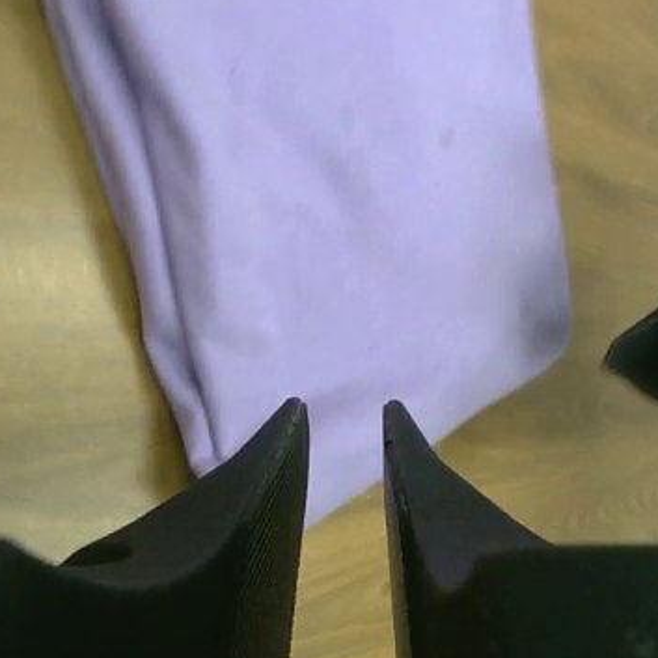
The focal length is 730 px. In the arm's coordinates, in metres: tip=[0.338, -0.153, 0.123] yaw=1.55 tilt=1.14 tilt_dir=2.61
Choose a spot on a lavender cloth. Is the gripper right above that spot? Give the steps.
Lavender cloth: at (302, 79)
Where the gripper would land: (88, 395)
Gap right in the picture ≈ 0.076 m
Gap up in the picture ≈ 0.118 m
Picture right, in the arm's axes = (cos(yaw), sin(yaw)) = (cos(1.55), sin(1.55)) = (0.021, 1.000)
Picture up, in the arm's axes = (-sin(yaw), cos(yaw)) = (-1.000, 0.021)
Move = gap right × picture right + gap up × picture up = 0.076 × (0.021, 1.000) + 0.118 × (-1.000, 0.021) = (-0.116, 0.078) m
Goal = tip + move = (0.338, -0.153) + (-0.116, 0.078) = (0.222, -0.075) m
Length of the move = √((-0.116)² + 0.078²) = 0.140 m
Lined up (within 0.02 m)? 0.140 ≥ 0.02, so no
